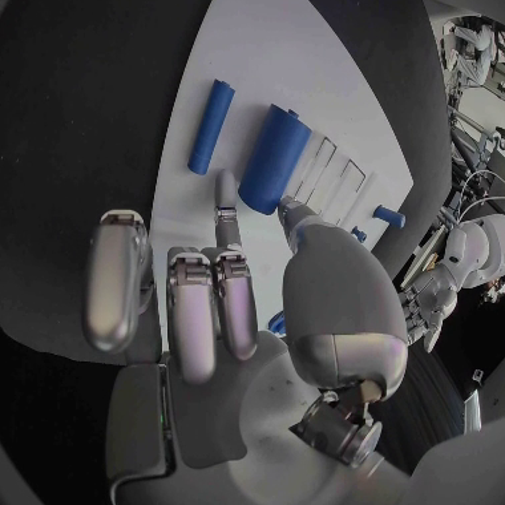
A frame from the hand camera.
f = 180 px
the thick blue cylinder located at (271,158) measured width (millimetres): 29
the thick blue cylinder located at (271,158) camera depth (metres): 0.112
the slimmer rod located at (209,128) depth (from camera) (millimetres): 101
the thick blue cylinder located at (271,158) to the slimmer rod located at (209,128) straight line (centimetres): 4.3
